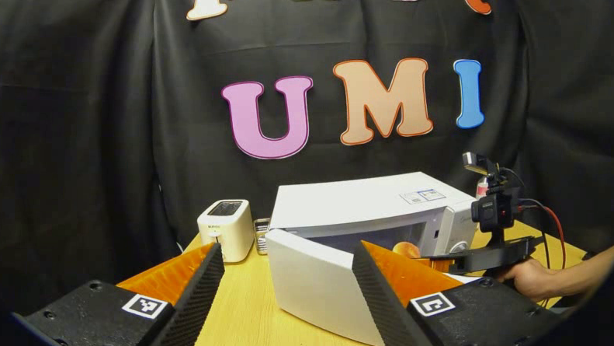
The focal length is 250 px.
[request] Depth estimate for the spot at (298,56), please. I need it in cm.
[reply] About 72.5 cm.
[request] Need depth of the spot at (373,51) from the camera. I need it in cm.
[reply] Roughly 72.4 cm.
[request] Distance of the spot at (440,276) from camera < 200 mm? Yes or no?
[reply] Yes.
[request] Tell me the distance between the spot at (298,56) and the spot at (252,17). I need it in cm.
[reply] Around 24.0 cm.
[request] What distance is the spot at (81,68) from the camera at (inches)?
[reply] Estimated at 16.8 in.
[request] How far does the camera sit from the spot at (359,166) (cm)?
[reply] Estimated at 80.8 cm.
